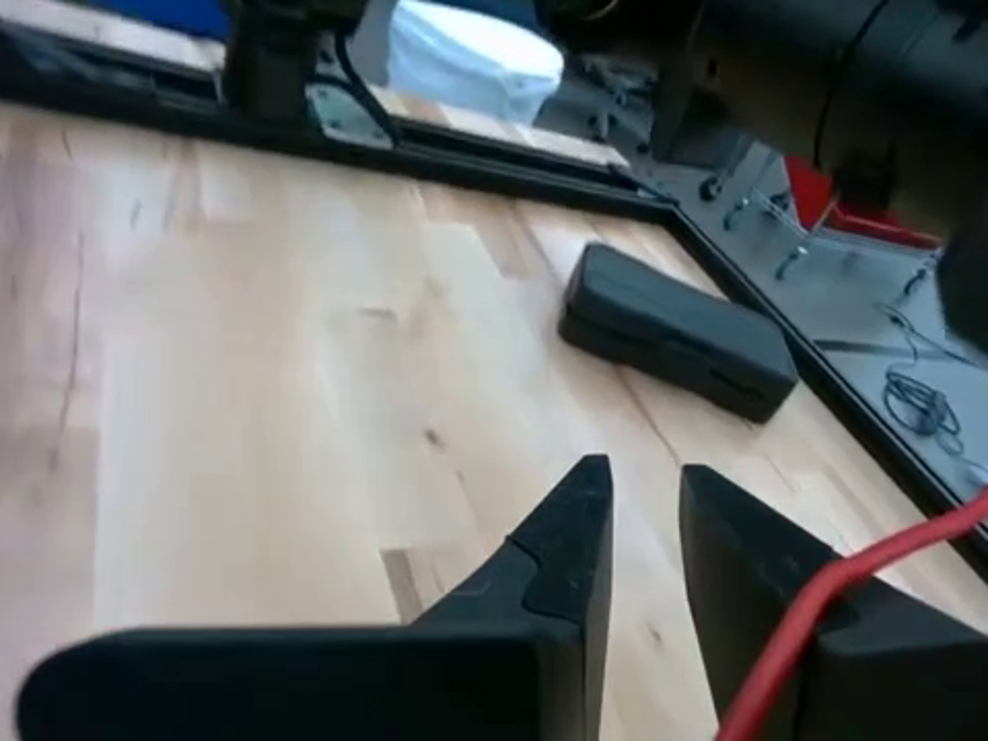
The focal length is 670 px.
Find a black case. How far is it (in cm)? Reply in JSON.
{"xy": [639, 318], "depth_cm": 41.2}
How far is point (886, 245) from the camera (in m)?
3.154
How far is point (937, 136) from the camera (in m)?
0.151
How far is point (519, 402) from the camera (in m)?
0.362
